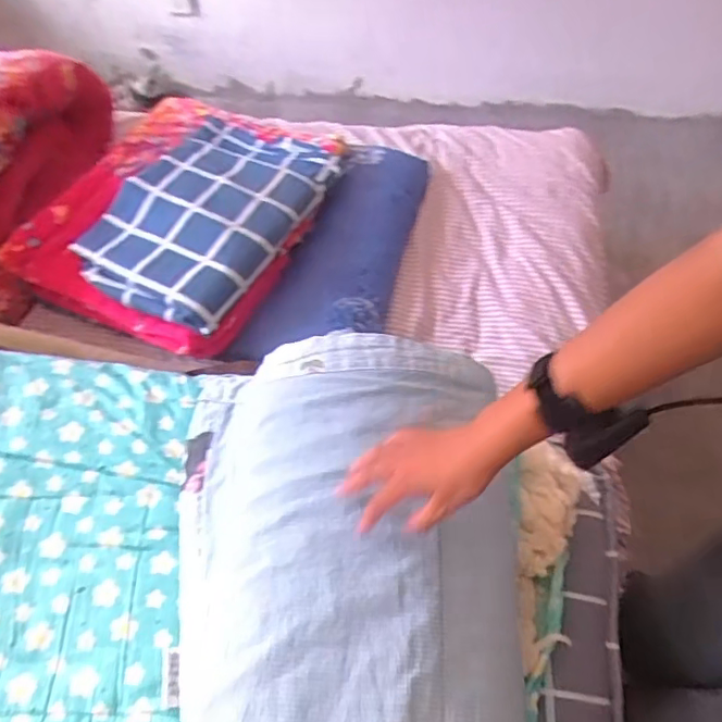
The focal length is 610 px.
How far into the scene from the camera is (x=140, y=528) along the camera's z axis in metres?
0.732

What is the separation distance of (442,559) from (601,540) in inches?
9.98

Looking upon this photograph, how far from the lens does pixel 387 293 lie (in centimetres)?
103.1

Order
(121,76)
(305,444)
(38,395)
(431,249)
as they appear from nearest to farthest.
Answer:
1. (305,444)
2. (38,395)
3. (431,249)
4. (121,76)

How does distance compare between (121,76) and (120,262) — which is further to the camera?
(121,76)

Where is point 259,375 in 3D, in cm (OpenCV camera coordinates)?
(-12.8, 1.8, 76.8)

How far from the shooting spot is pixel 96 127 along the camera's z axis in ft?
3.837

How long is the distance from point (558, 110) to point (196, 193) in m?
1.380

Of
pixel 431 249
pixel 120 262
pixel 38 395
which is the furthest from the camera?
pixel 431 249

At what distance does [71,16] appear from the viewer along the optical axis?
181.0 cm

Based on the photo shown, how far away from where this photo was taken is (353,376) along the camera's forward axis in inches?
27.79

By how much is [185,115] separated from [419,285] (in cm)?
53.8

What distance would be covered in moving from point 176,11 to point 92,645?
1.729 metres

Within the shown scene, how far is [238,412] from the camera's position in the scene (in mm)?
770

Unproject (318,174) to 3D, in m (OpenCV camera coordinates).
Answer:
(-0.074, -0.320, 1.049)

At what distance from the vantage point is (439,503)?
54.3 centimetres

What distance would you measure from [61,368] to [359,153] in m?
0.634

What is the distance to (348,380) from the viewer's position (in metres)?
0.703

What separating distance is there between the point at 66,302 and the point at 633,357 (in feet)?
2.896

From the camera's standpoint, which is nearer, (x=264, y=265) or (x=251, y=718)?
(x=251, y=718)

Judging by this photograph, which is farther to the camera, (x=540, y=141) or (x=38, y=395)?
(x=540, y=141)

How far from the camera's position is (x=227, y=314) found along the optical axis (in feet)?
3.045

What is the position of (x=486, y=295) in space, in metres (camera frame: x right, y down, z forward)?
(0.220, -0.115, 1.073)
